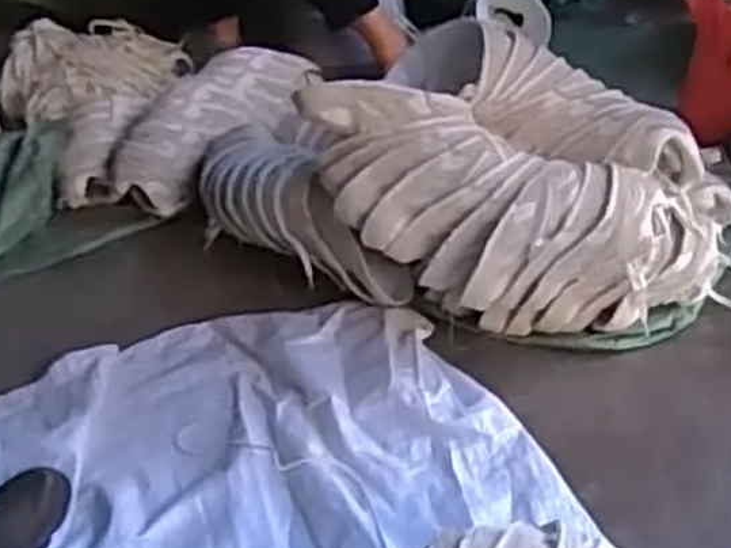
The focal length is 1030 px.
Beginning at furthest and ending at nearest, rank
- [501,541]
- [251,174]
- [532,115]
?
[251,174] → [532,115] → [501,541]

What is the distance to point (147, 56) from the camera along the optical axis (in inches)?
93.24

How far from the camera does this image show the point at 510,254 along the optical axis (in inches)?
52.68

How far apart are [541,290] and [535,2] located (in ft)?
3.447

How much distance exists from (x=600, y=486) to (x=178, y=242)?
92.1cm

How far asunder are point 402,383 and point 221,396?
0.933 ft

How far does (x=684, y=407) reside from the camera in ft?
4.394

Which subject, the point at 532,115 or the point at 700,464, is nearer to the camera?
the point at 700,464

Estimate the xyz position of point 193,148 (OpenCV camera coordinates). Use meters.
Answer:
(-0.288, -0.215, 1.892)

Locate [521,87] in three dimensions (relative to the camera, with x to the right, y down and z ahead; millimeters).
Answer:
(231, -267, 1484)

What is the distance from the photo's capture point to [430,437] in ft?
4.463

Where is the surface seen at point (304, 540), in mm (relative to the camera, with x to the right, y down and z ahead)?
(-69, 328, 1264)

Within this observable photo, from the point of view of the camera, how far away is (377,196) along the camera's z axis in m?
1.418

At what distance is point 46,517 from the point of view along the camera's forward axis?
4.500 ft

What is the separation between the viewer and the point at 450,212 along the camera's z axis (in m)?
1.368

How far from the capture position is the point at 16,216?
204.0 cm

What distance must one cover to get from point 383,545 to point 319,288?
560 millimetres

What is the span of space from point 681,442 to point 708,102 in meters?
0.740

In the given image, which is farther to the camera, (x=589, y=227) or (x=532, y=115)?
(x=532, y=115)

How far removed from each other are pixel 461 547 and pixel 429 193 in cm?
53.4

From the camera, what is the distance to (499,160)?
1357 mm

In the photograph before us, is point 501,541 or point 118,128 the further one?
point 118,128

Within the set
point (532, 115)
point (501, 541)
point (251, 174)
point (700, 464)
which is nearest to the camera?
point (501, 541)
